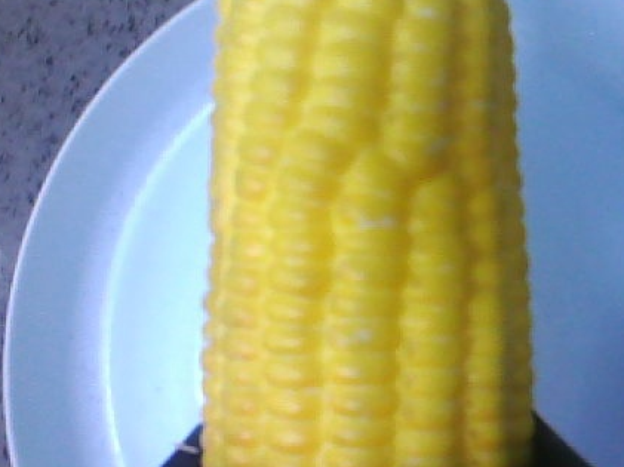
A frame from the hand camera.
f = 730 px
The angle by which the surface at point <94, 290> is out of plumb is 61 deg.
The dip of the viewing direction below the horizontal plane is 70 deg.
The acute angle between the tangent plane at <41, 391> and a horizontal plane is 48 deg.
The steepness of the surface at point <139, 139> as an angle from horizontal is 43 deg.
